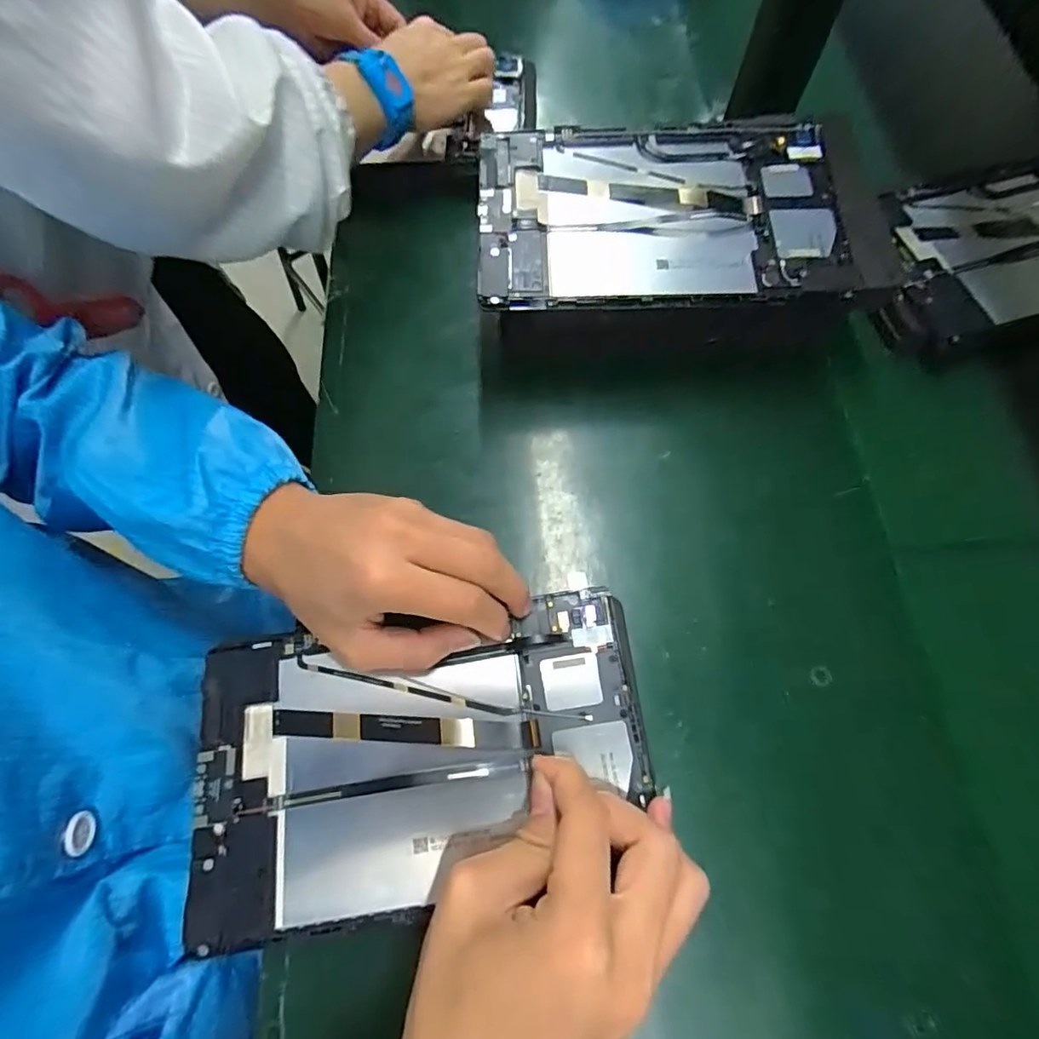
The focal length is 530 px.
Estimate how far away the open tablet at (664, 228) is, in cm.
35.4
